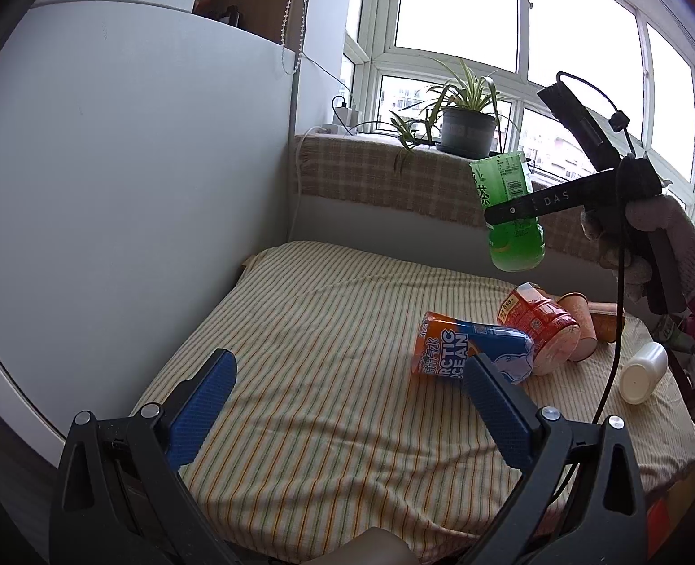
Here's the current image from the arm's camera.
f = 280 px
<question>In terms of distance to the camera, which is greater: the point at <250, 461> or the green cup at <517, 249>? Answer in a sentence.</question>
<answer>The green cup at <517, 249> is deeper.</answer>
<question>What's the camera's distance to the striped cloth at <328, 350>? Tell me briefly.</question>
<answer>About 29.3 centimetres.</answer>
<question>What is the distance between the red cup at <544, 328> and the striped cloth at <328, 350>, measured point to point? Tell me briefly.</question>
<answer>24.2 centimetres or so.</answer>
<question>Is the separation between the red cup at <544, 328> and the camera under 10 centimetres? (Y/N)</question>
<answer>N</answer>
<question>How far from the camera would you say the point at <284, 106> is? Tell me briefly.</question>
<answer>Roughly 46.7 centimetres from the viewpoint.</answer>
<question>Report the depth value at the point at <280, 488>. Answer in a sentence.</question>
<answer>The camera is 15.8 centimetres from the point at <280, 488>.</answer>
